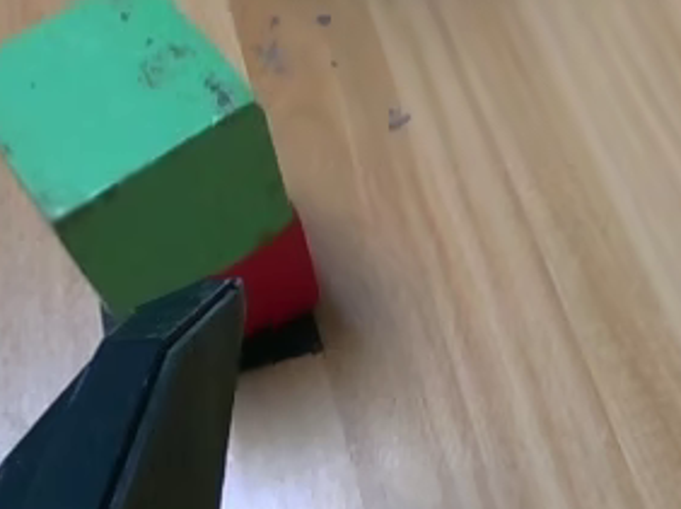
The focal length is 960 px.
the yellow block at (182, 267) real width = no yellow block in this image
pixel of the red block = (276, 276)
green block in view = yes
